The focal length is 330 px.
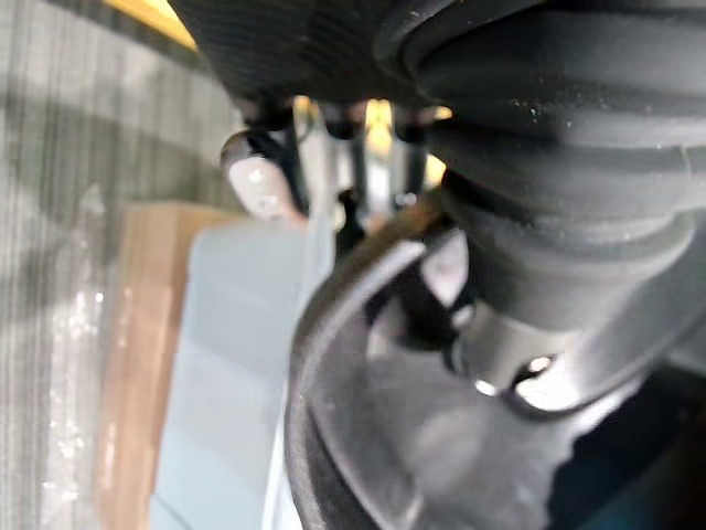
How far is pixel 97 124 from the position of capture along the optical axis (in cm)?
48.2

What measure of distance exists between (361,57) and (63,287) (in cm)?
59.6

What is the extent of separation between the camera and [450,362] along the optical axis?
15.4cm

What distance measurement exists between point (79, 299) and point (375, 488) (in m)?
0.556

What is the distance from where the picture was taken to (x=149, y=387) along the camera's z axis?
0.417 m

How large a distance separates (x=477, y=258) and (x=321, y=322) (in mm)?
38

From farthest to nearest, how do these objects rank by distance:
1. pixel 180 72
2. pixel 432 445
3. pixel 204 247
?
pixel 180 72 → pixel 204 247 → pixel 432 445

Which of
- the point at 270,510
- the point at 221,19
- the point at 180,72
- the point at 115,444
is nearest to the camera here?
the point at 221,19

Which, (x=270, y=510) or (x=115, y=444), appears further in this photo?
(x=115, y=444)

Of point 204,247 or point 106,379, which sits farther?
point 106,379

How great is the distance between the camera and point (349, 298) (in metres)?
0.076

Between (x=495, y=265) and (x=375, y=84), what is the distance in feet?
0.166

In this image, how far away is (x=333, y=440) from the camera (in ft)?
0.384

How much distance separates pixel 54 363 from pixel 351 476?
56.3 cm

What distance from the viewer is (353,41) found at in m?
0.061

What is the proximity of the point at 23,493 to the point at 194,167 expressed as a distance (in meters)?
0.552

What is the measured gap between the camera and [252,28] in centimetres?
6.2

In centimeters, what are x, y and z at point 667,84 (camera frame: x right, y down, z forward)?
(3.5, -2.2, 3.7)

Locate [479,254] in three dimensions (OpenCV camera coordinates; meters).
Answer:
(0.023, -0.004, 0.064)

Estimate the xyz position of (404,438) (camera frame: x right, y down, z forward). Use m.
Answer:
(0.019, 0.075, 0.152)

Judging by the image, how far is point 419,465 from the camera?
16.2 cm

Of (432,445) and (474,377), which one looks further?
(432,445)

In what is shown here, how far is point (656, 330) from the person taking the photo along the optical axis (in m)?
0.204
